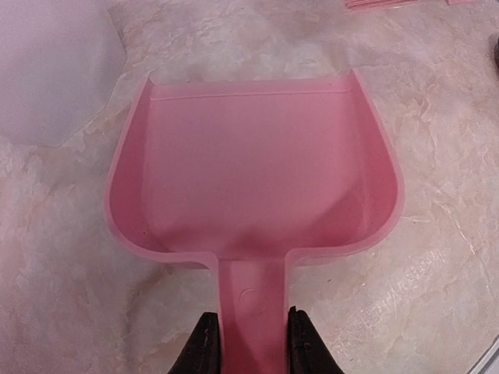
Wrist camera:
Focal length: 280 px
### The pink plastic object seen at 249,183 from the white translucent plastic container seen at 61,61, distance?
166 millimeters.

